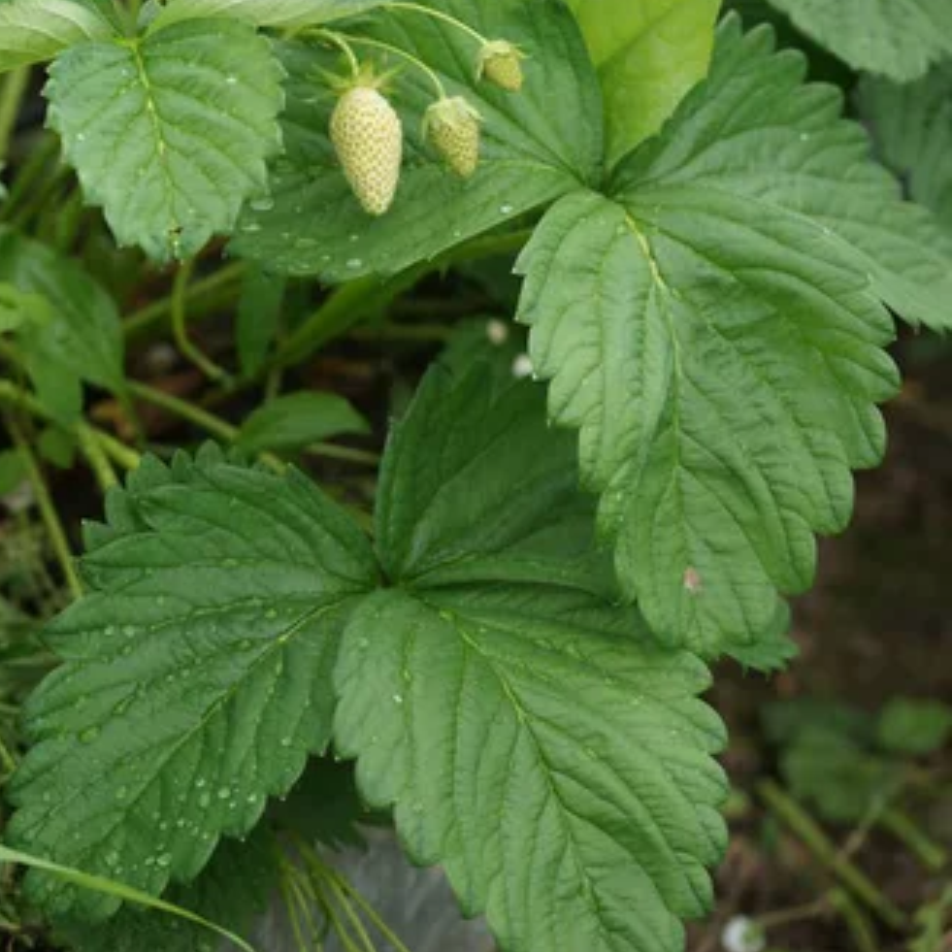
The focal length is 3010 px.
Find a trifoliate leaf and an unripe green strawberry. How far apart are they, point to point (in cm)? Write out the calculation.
Trifoliate leaf: pixel (187, 673), depth: about 49.8 cm
Unripe green strawberry: pixel (368, 147), depth: about 48.7 cm
Difference in the image plane: about 9.2 cm
Depth difference = 49.8 - 48.7 = 1.1 cm
Total distance = sqrt(difference in the image plane^2 + depth difference^2) = sqrt(9.2^2 + 1.1^2) = 9.3 cm
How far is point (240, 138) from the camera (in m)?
0.47
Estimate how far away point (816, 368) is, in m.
0.50
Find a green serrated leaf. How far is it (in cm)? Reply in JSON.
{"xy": [705, 362], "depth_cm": 49.6}
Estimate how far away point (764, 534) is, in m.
0.49
